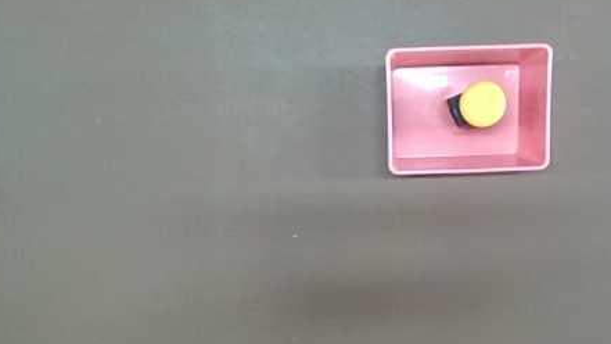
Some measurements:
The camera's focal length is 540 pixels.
Question: How much jaw opening does the yellow button require?
Answer: 1.6 in.

Question: Find the depth of the pink-red box.
Answer: 21.5 in.

Question: Where along the depth axis is the yellow button, counting from the camera?
Answer: 18.1 in.

